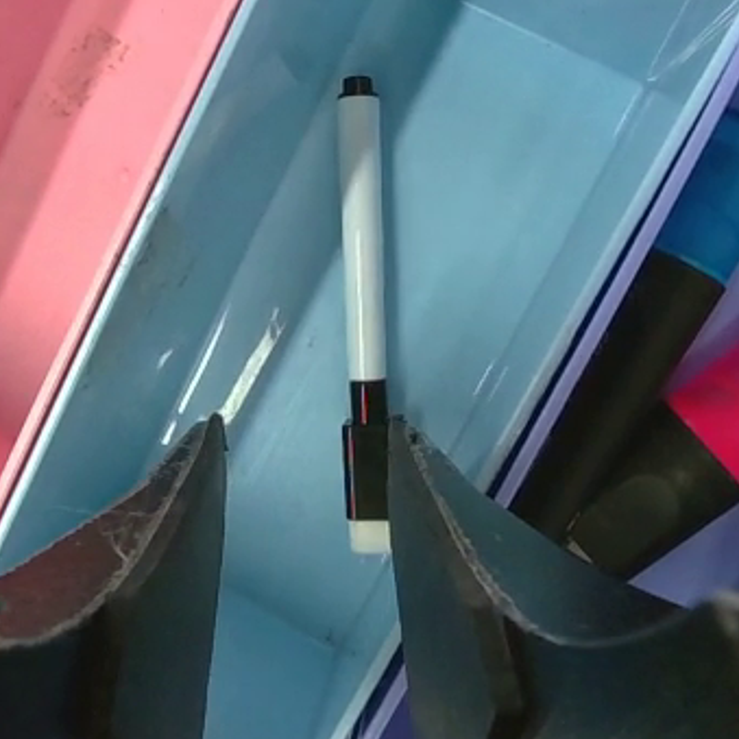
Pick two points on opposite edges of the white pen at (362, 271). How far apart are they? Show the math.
Actual size ≈ 11.2 cm
Opposite edges: (359, 77), (367, 552)
Apparent size = √((367 − 359)² + (552 − 77)²) = 475 px
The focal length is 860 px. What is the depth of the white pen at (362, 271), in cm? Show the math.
Depth = focal length × actual size ÷ apparent size = 860 × 11.2 ÷ 475 = 20.3 cm
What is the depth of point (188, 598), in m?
0.104
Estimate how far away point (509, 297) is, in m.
0.203
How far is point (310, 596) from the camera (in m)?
0.218
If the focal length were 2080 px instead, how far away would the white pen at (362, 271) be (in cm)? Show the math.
Depth = focal length × actual size ÷ apparent size = 2080 × 11.2 ÷ 475 = 49.0 cm
